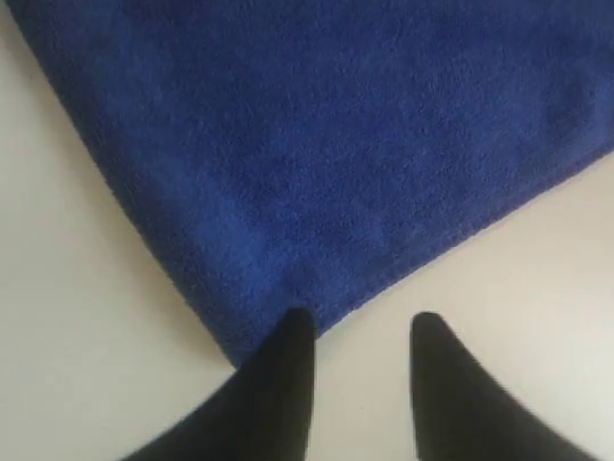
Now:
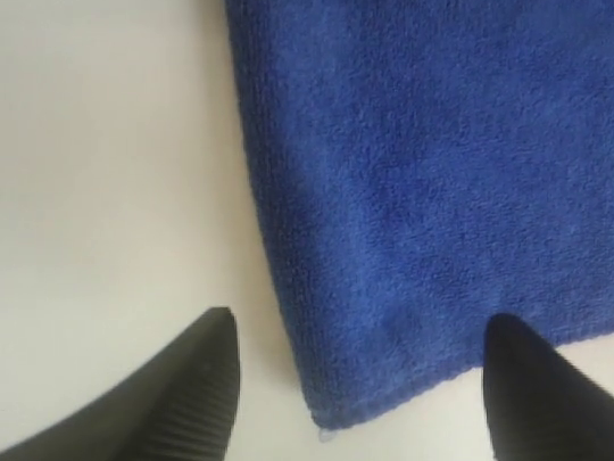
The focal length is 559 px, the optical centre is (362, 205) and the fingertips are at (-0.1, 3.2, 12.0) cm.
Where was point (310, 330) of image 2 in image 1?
[212, 309]
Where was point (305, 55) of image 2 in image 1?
[129, 93]
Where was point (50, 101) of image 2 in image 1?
out of view
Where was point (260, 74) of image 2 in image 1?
[94, 122]
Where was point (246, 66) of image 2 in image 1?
[80, 121]
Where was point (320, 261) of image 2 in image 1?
[202, 252]
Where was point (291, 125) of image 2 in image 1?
[137, 153]
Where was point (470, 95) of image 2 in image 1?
[290, 74]
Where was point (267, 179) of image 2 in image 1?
[133, 202]
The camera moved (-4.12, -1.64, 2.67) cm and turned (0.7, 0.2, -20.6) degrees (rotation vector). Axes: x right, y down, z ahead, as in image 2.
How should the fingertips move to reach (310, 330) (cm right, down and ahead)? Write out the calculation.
In image 1: (212, 309)
Lens distortion: small
With the camera's turn undone = (212, 309) rotated by (-0.7, -0.2, 20.6) degrees = (181, 256)
Shift in x = 181 - 310 = -129 px
Pixels from centre = 181 - 362 = -181 px
Depth = (focal length * move right - pixels from centre * move ahead) / shift = (559 * (-4.12) - (-181) * 2.67) / (-129) = (-2303.08 - (-483.27)) / (-129) = -1819.81 / (-129) = 14.1 cm
Right of the camera = (x - centre x) * depth / focal length = (310 - 362) * 14.1 / 559 = -1.3 cm
Down from the camera = (y - centre y) * depth / focal length = (330 - 205) * 14.1 / 559 = 3.2 cm
Offset = (right, down, depth) - fingertips = (-1.3, 3.2, 14.1) - (-0.1, 3.2, 12.0) = (-1.2, 0.0, 2.1) cm
If I closed now, would that point be between the fingertips? no
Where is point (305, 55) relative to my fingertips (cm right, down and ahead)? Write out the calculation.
In image 1: (129, 93)
Lens distortion: small
With the camera's turn undone = (129, 93) rotated by (-0.7, -0.2, 20.6) degrees = (181, 25)
Shift in x = 181 - 305 = -124 px
Pixels from centre = 181 - 362 = -181 px
Depth = (focal length * move right - pixels from centre * move ahead) / shift = (559 * (-4.12) - (-181) * 2.67) / (-124) = (-2303.08 - (-483.27)) / (-124) = -1819.81 / (-124) = 14.7 cm
Right of the camera = (x - centre x) * depth / focal length = (305 - 362) * 14.7 / 559 = -1.5 cm
Down from the camera = (y - centre y) * depth / focal length = (55 - 205) * 14.7 / 559 = -3.9 cm
Offset = (right, down, depth) - fingertips = (-1.5, -3.9, 14.7) - (-0.1, 3.2, 12.0) = (-1.4, -7.1, 2.7) cm
If I closed now, would that point be between the fingertips? no
